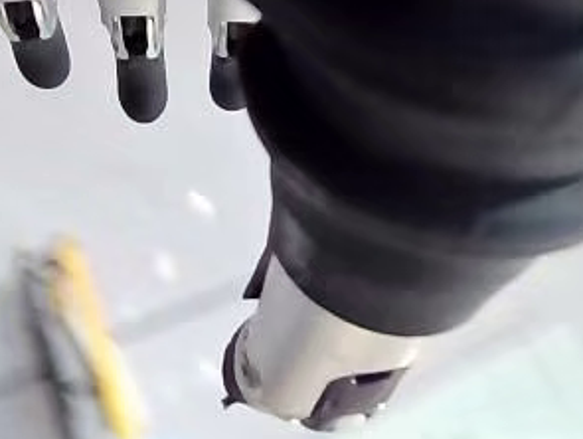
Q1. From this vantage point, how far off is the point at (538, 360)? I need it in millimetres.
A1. about 846 millimetres

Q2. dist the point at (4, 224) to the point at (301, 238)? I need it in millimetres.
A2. about 546 millimetres

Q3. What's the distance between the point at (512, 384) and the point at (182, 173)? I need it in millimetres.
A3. about 496 millimetres

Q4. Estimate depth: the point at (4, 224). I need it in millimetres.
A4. about 606 millimetres

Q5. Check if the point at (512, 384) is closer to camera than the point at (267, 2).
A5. no

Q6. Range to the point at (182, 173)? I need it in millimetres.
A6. about 724 millimetres

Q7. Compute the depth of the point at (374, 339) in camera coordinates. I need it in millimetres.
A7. about 177 millimetres

